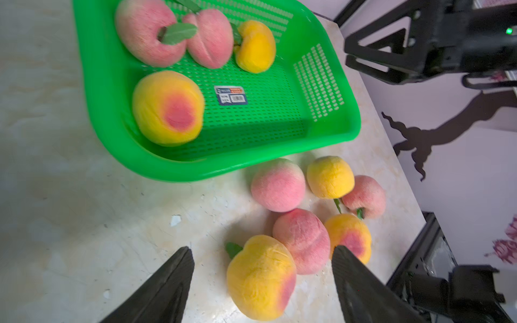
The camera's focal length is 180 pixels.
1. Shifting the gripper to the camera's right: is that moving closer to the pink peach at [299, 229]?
yes
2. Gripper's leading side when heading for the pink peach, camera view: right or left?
right
